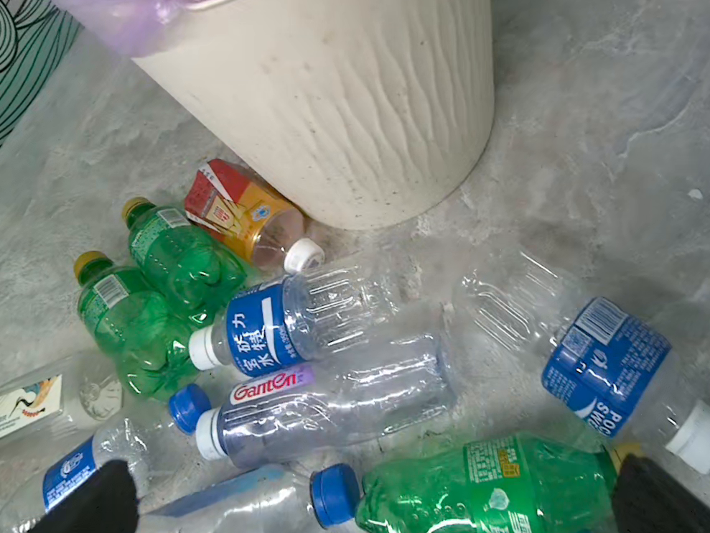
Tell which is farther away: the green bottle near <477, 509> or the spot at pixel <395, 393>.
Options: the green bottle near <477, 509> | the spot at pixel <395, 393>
the spot at pixel <395, 393>
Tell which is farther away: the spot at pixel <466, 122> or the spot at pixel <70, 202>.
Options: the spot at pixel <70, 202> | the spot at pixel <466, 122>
the spot at pixel <70, 202>
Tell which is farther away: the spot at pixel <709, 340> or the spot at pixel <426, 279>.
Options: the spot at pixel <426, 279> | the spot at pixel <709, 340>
the spot at pixel <426, 279>
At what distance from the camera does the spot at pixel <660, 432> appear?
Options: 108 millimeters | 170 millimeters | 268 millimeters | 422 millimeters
268 millimeters
